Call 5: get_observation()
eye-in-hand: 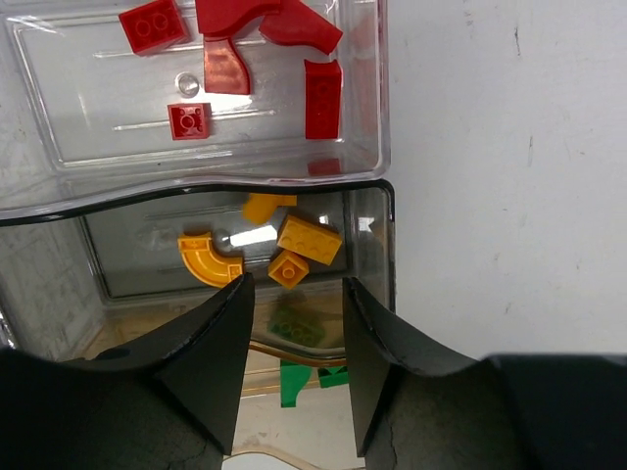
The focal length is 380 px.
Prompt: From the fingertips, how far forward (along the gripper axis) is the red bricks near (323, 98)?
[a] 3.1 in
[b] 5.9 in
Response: [a]

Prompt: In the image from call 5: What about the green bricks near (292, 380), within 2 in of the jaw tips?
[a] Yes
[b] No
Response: [b]

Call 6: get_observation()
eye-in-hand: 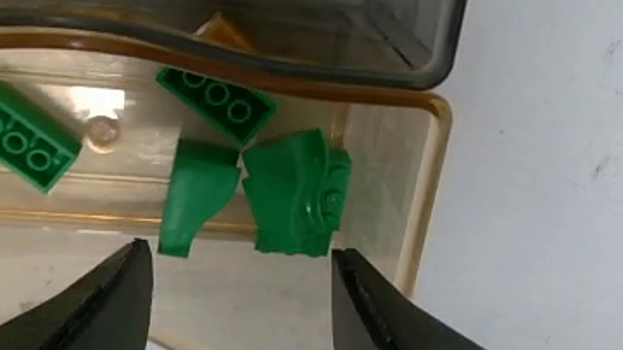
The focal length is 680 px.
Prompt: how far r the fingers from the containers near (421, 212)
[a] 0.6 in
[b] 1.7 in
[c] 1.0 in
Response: [b]

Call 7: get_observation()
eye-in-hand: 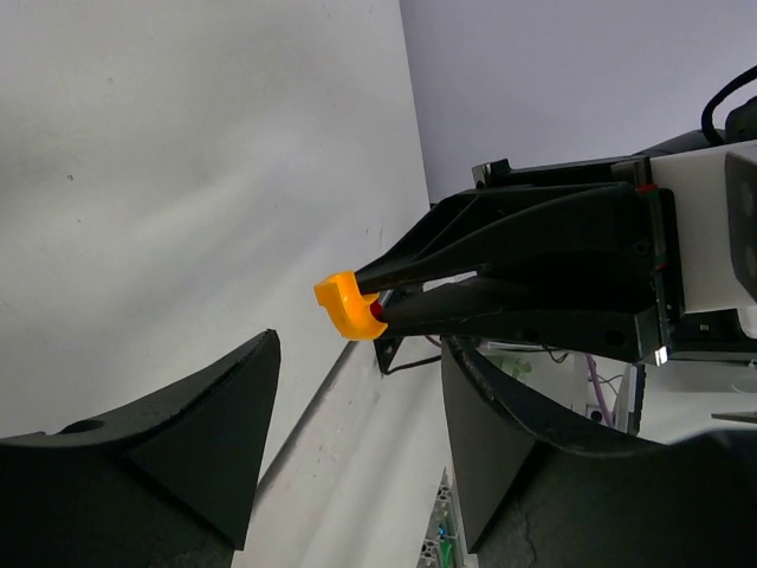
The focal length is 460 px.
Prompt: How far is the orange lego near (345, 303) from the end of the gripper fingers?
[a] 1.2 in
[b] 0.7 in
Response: [a]

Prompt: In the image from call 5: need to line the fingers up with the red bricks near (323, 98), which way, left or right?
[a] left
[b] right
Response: [b]

